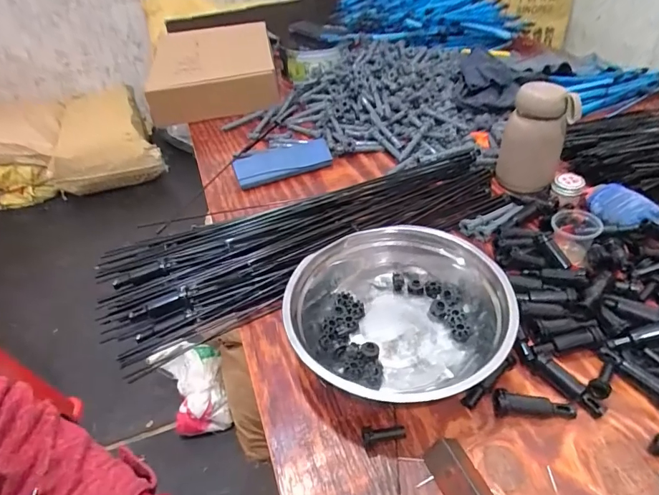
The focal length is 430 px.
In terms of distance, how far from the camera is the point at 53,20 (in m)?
2.116

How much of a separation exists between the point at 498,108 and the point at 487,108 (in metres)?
0.020

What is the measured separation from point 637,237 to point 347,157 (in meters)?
0.436

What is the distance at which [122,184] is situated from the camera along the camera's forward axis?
2.165 m

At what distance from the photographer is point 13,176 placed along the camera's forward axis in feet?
6.466

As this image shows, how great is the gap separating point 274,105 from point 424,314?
0.640m

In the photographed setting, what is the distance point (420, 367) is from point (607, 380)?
169 mm

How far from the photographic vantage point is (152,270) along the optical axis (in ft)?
1.776

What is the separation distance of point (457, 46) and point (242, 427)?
1090 mm

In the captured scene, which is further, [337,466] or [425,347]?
[425,347]

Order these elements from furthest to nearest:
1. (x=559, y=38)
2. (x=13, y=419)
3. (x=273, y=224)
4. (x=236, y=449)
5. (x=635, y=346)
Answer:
(x=559, y=38) > (x=236, y=449) > (x=273, y=224) > (x=635, y=346) > (x=13, y=419)

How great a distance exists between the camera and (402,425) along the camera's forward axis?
38.8 centimetres

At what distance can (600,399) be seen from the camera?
386 mm

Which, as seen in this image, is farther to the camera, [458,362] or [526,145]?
[526,145]

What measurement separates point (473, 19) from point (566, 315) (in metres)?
0.870

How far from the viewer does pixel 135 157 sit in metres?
2.122

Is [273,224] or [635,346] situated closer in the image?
[635,346]

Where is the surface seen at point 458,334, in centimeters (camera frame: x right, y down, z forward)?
(13.6, 9.2, 45.2)

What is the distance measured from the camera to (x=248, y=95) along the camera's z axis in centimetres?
93.9

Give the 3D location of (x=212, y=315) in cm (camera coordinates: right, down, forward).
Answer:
(-13.6, 7.9, 49.8)

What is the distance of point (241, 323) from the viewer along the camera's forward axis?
498 mm

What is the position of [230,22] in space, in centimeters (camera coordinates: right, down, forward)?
(-25.3, -57.3, 109.4)

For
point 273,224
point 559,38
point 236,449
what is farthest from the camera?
point 559,38
